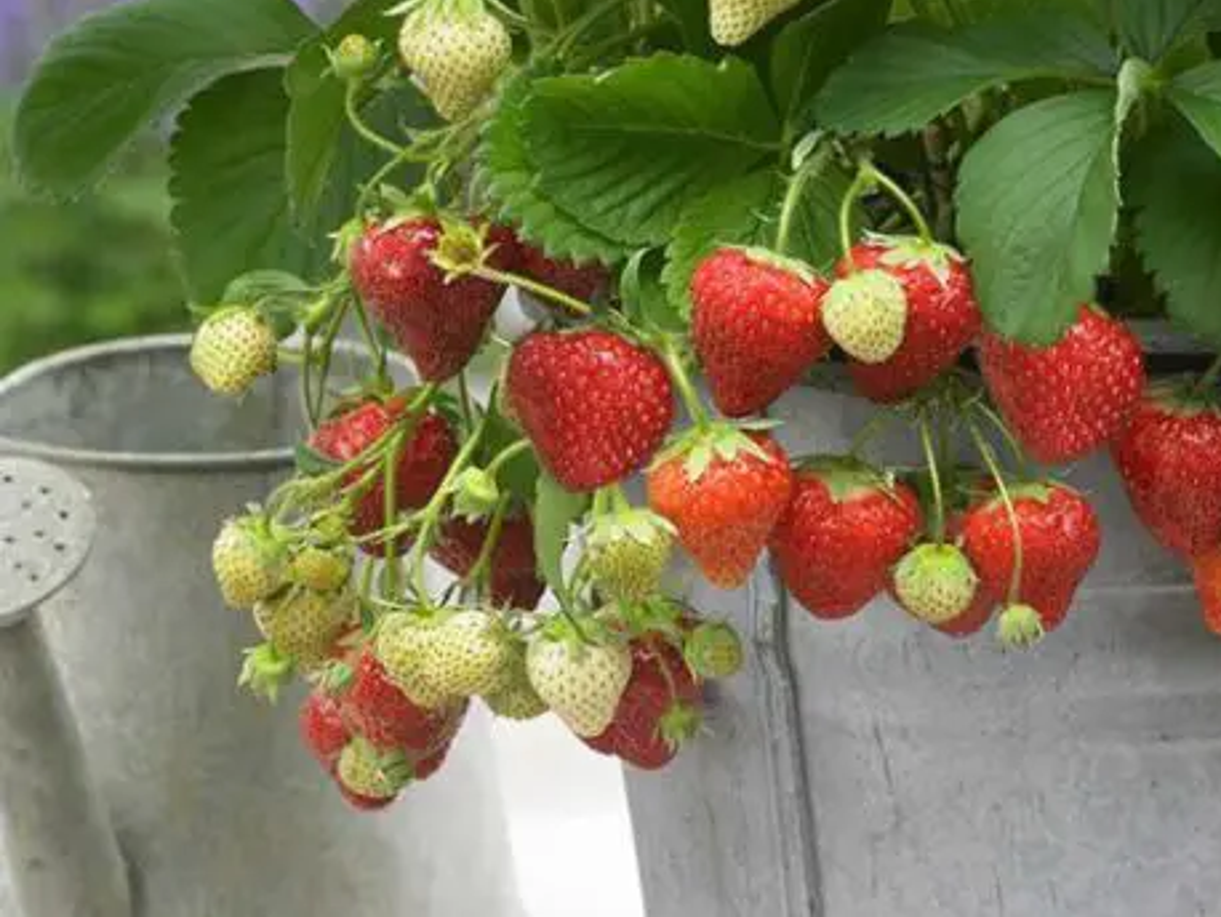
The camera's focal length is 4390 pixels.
> the depth at the spot at (1126, 625)? Use centimetres.
103.6cm or so.
> What distance separates the ripe red strawberry located at (1067, 387) from the camera? Use centimetres.
About 94.9cm from the camera.
> Estimate how far from the lens the spot at (995, 289) is. Use centimetres.
Its depth is about 94.6cm.
> How much distance separates the camera from the spot at (651, 118)? Use centimetres.
The spot at (651, 118) sits about 98.5cm away.
